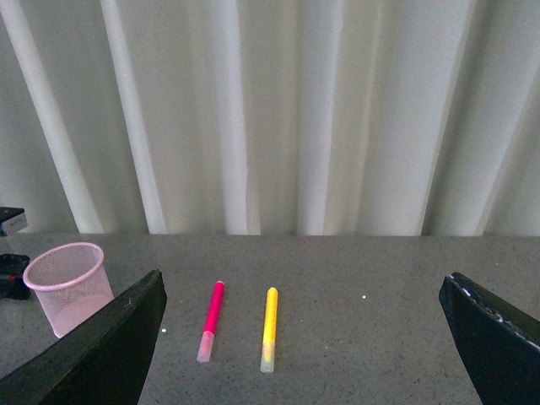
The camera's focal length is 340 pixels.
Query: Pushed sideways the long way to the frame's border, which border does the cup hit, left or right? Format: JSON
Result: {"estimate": "right"}
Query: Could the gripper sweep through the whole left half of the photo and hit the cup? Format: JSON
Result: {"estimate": "yes"}
